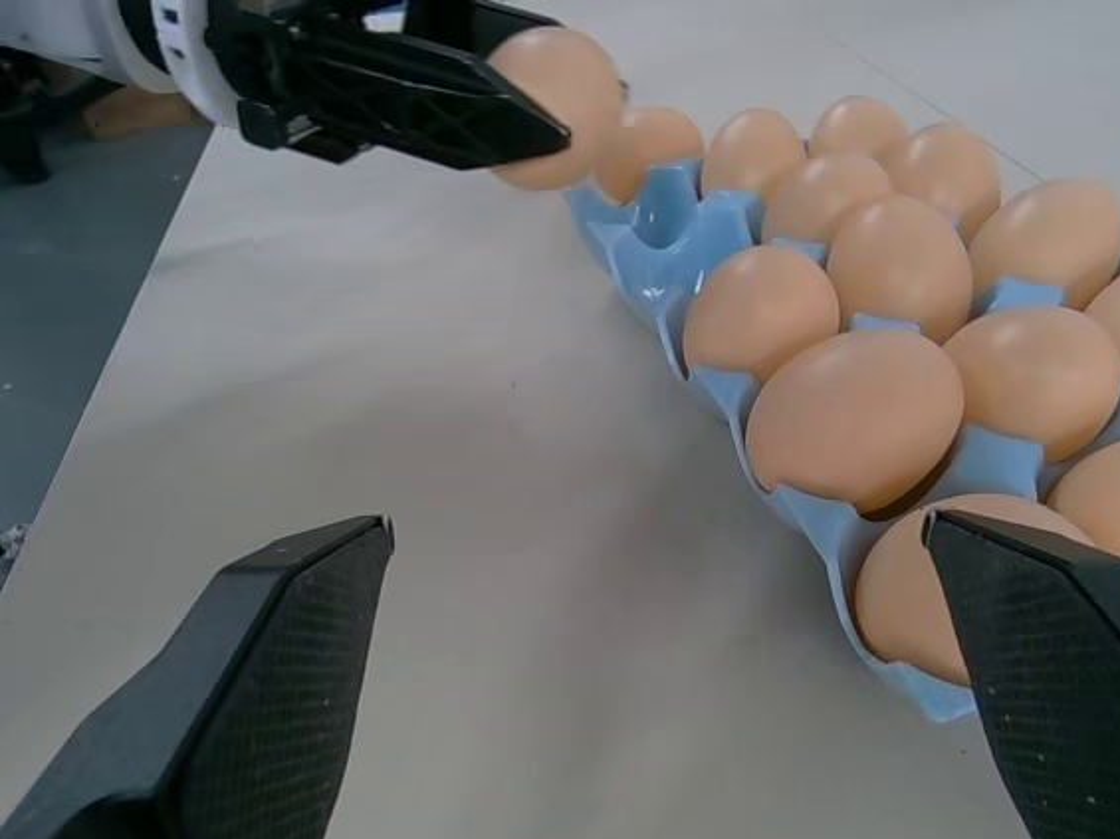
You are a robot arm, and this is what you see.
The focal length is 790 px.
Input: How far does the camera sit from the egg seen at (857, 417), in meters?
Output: 0.172 m
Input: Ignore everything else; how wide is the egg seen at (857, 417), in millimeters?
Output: 44 mm
